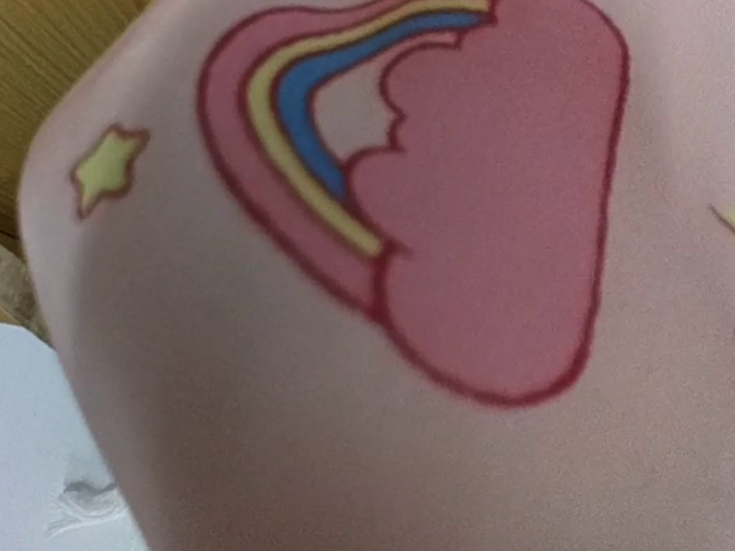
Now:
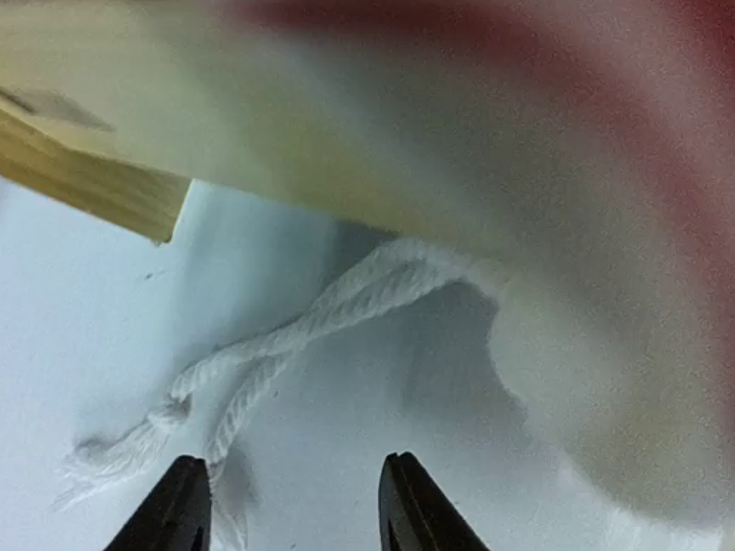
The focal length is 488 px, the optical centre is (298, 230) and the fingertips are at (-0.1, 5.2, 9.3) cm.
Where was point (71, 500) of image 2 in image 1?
[61, 528]
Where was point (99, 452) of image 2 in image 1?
[87, 496]
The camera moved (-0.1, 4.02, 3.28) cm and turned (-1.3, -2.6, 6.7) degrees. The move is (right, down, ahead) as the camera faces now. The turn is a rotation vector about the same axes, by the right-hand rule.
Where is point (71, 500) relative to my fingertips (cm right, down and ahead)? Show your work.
Same point in image 1: (61, 528)
Lens distortion: too large to triangulate
Depth ~ 13.0 cm
Right of the camera ~ -7.4 cm
Down from the camera ~ 8.8 cm
From the fingertips = (right, down, depth) - fingertips = (-7.4, 8.8, 13.0) - (-0.1, 5.2, 9.3) = (-7.3, 3.6, 3.7) cm
Would closing now pinch that exact spot? no
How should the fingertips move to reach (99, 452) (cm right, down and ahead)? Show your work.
Same point in image 1: (87, 496)
Lens distortion: too large to triangulate
Depth ~ 13.1 cm
Right of the camera ~ -6.1 cm
Down from the camera ~ 6.8 cm
From the fingertips = (right, down, depth) - fingertips = (-6.1, 6.8, 13.1) - (-0.1, 5.2, 9.3) = (-6.0, 1.6, 3.8) cm
Would closing now pinch that exact spot? no
